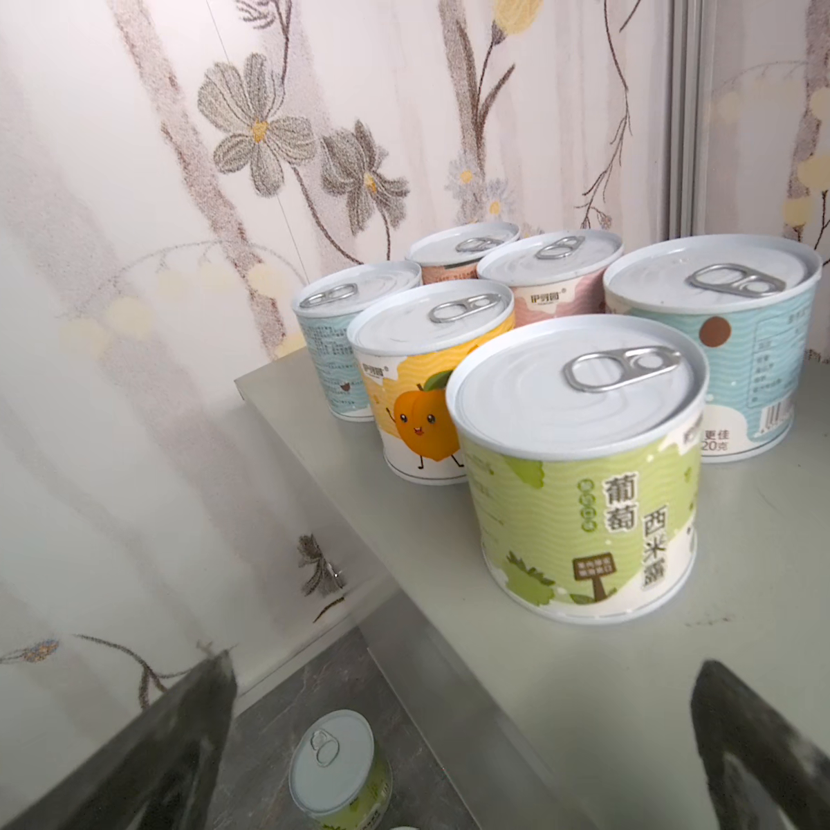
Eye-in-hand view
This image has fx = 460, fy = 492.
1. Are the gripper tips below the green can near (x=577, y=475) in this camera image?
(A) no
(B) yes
(B)
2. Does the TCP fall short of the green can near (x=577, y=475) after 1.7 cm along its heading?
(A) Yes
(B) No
(A)
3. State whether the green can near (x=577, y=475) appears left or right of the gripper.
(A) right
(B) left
(A)
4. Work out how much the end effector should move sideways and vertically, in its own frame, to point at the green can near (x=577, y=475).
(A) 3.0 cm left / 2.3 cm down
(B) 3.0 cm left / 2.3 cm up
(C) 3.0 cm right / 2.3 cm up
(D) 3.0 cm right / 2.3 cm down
(C)
